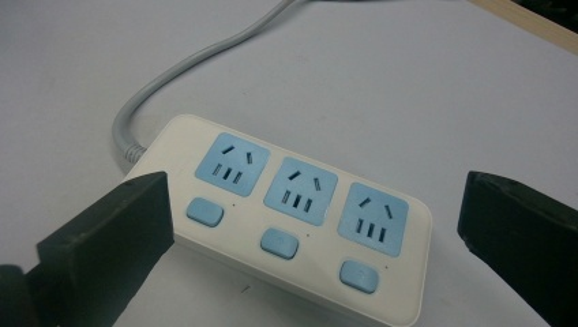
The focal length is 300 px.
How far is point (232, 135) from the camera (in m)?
0.179
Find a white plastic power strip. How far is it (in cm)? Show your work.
Position in the image: (326, 233)
Edges: (140, 161), (424, 274)
Size in pixels = √((424 - 140)² + (274 - 161)²) = 306 px
Real size ≈ 16.2 cm
Distance from the camera = focal length · real size / size in pixels = 300 · 16.2 / 306 = 15.9 cm
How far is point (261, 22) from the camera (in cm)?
27.4
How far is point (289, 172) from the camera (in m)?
0.169
